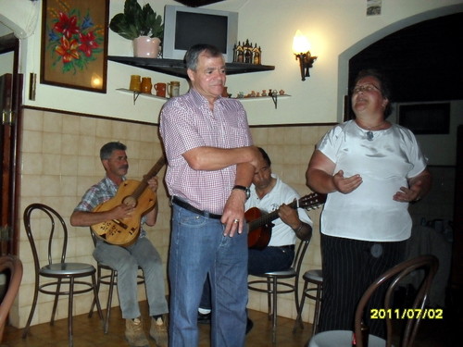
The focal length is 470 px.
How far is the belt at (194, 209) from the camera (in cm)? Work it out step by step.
Opposite edges: (171, 199), (219, 219)
Actual span: about 24.5 cm
Apparent span = sqrt((219 - 171)^2 + (219 - 199)^2) = 52 px
Depth = focal length * actual span / apparent span = 470 * 24.5 / 52 = 221.4 cm
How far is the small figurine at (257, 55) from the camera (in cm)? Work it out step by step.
Opposite edges: (256, 43), (255, 64)
Actual span: about 17.1 cm
Apparent span = sqrt((256 - 255)^2 + (64 - 43)^2) = 21 px
Depth = focal length * actual span / apparent span = 470 * 17.1 / 21 = 382.7 cm
